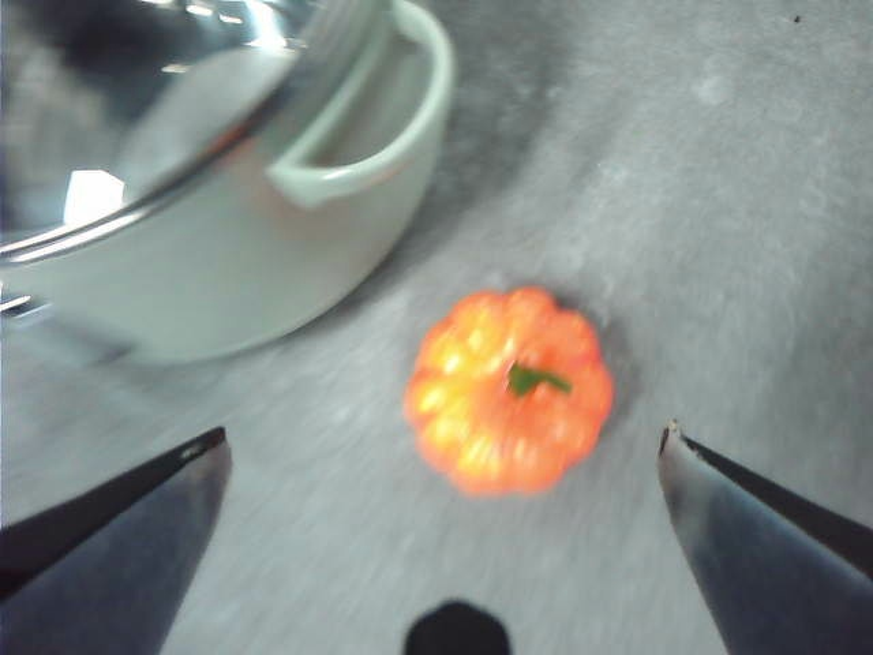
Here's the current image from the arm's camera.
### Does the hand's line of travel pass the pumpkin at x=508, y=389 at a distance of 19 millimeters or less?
no

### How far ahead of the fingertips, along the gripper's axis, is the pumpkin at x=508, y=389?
92 millimeters ahead.

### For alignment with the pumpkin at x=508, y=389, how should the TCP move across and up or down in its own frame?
It's 23 millimeters right and 34 millimeters down.

